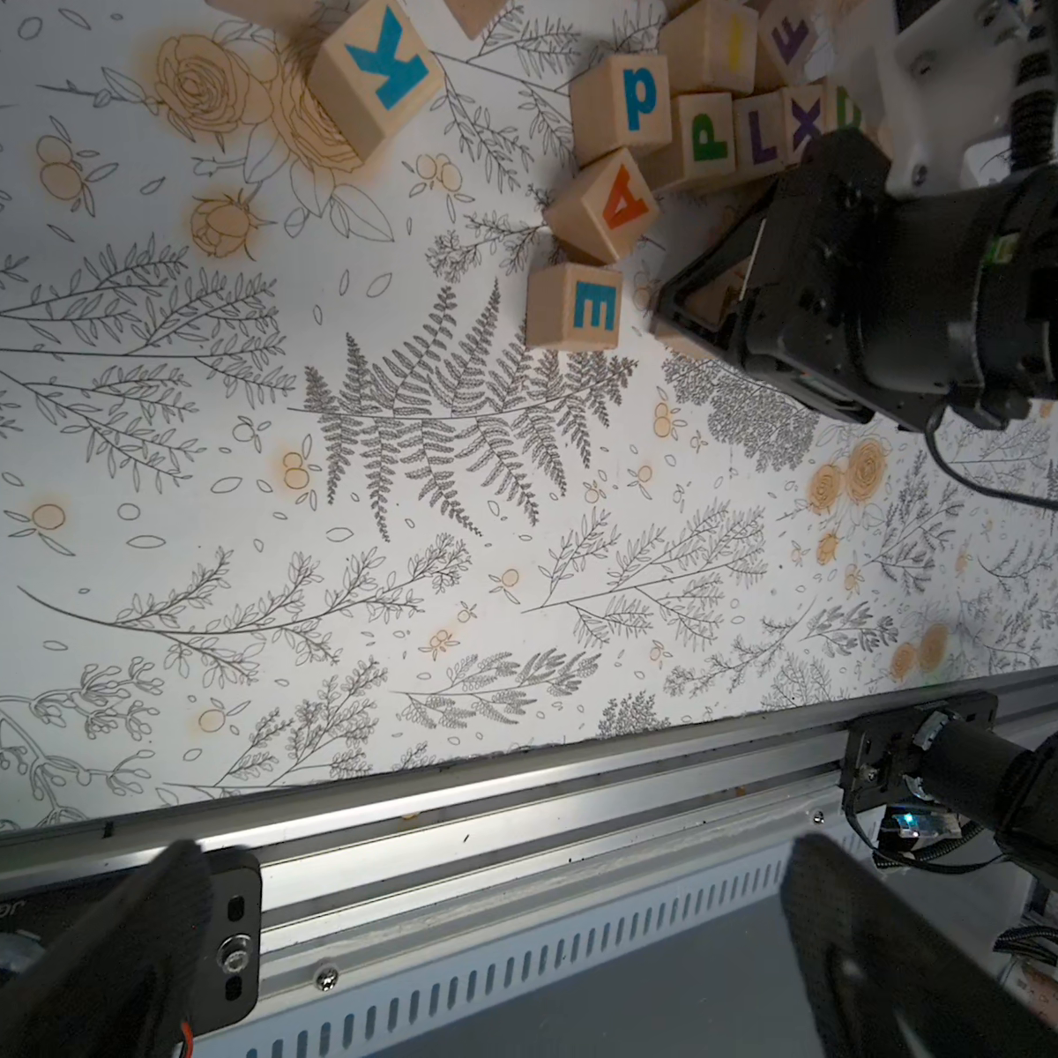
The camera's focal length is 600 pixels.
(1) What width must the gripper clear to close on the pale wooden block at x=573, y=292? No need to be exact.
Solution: 39 mm.
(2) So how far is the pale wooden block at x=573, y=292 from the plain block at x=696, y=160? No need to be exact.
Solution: 81 mm.
